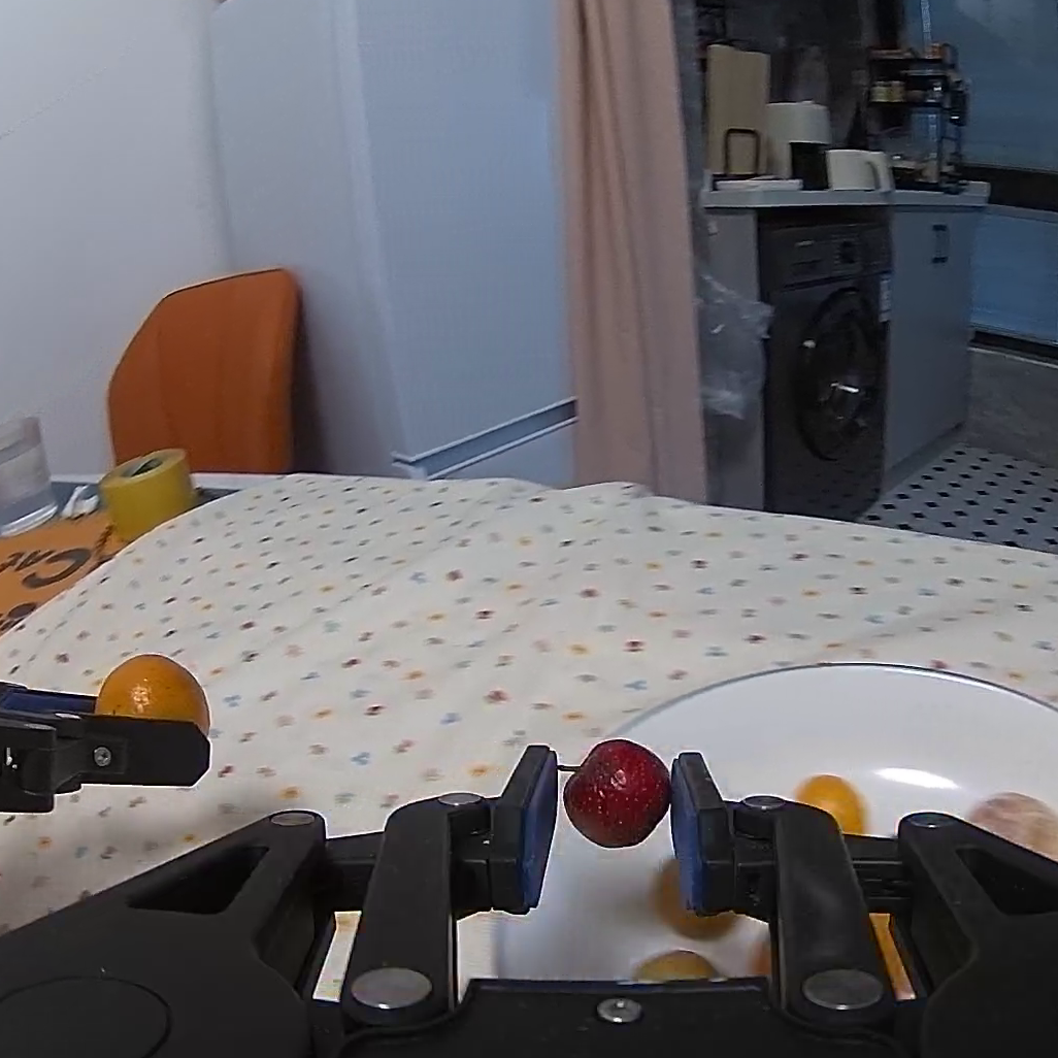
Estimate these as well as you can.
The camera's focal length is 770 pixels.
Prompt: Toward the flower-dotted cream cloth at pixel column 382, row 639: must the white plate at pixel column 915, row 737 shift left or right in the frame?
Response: left

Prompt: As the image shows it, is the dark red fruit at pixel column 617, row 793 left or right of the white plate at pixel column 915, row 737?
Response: left

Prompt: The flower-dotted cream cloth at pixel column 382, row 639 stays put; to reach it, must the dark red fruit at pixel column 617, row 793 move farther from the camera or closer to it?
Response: farther

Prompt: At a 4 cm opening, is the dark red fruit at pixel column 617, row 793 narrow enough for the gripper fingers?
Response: yes

